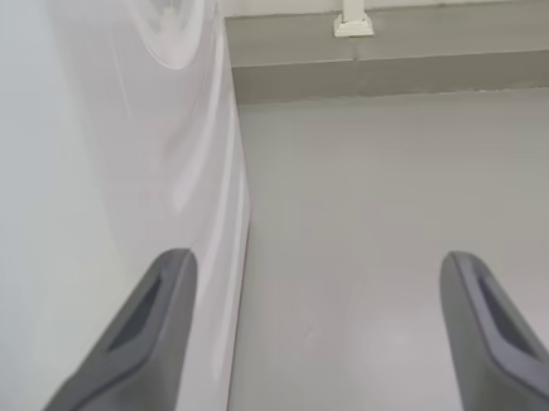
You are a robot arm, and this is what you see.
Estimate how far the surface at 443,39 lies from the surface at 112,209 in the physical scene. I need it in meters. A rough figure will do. 0.93
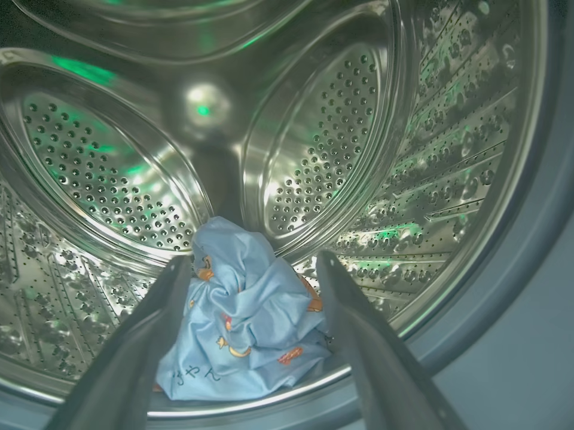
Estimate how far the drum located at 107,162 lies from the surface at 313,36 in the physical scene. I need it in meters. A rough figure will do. 0.30
